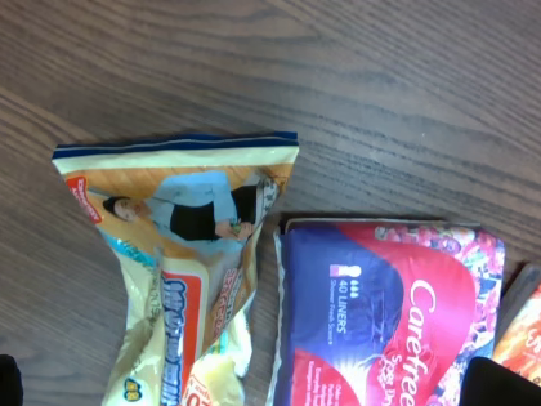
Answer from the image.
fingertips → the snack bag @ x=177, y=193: 5.4 inches.
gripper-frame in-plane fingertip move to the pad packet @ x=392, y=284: 3.4 inches to the right, 2.1 inches down.
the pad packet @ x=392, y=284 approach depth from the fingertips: 4.8 inches.
